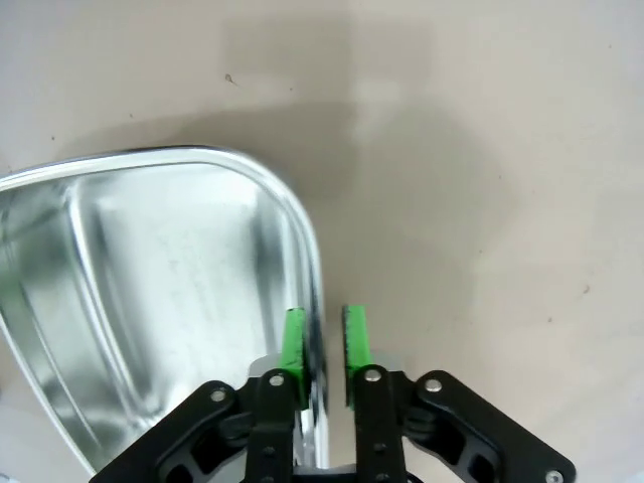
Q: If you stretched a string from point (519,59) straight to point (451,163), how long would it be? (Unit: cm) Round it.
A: 5
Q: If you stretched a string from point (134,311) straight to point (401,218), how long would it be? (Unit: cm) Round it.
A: 13
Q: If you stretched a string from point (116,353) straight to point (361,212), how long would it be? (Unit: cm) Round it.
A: 14
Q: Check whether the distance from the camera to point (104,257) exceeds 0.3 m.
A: No
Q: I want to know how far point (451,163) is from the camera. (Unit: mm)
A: 132
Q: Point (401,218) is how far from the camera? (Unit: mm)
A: 141
